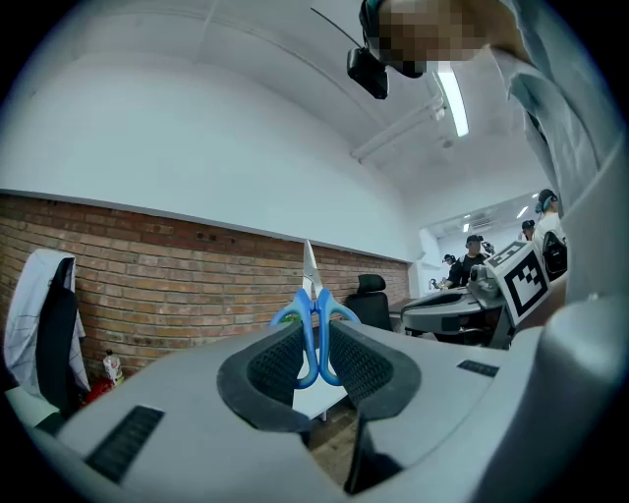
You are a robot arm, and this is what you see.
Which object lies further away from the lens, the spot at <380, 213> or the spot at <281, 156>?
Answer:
spot at <380, 213>
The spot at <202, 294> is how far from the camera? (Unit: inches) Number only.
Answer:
27.4
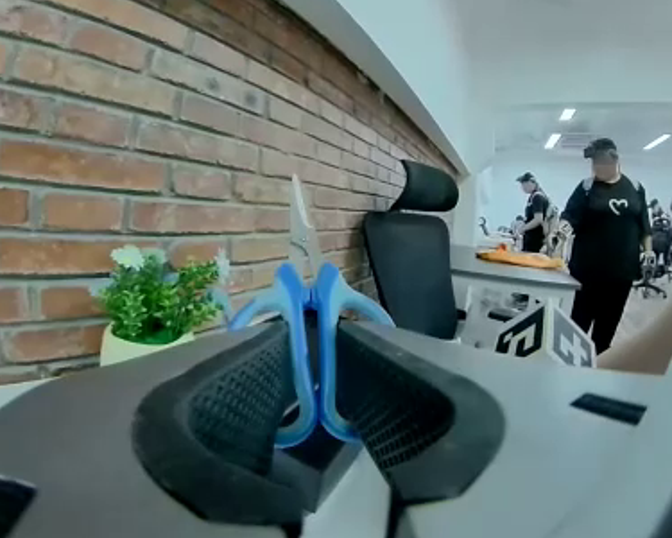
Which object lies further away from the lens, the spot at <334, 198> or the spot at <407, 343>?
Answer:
spot at <334, 198>
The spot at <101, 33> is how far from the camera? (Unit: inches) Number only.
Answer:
7.7
